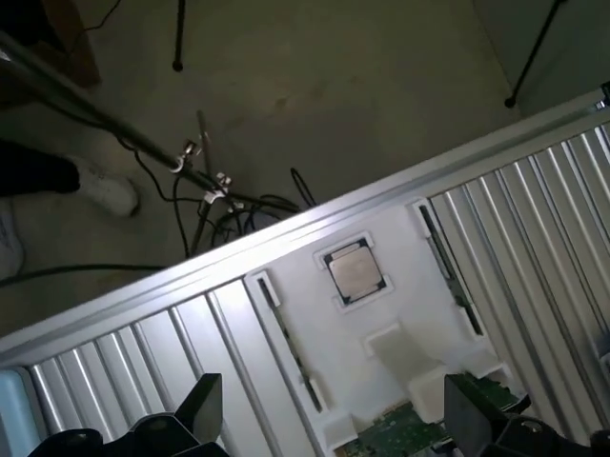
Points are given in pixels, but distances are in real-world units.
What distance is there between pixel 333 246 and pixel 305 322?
79 millimetres

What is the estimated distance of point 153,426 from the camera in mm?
89

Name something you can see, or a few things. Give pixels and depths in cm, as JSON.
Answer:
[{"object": "square silver processor", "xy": [355, 271], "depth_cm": 35.8}]

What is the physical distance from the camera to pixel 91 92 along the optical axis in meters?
1.235

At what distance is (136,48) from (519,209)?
4.284ft

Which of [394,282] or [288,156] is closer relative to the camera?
[394,282]

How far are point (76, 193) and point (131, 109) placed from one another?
330 millimetres

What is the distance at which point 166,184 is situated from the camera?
1.226 metres

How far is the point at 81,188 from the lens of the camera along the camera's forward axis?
1133 mm

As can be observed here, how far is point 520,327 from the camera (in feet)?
1.258

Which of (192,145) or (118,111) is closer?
(192,145)

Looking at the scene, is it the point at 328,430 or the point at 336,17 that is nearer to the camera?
the point at 328,430

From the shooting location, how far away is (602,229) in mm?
392

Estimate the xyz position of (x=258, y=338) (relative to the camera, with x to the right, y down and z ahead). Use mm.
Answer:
(-45, 105, 372)

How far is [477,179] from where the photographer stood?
0.390m

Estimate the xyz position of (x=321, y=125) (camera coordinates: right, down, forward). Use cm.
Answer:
(5.8, -35.8, 124.6)

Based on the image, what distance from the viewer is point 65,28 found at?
1.154 meters

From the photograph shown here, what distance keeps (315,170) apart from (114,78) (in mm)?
734
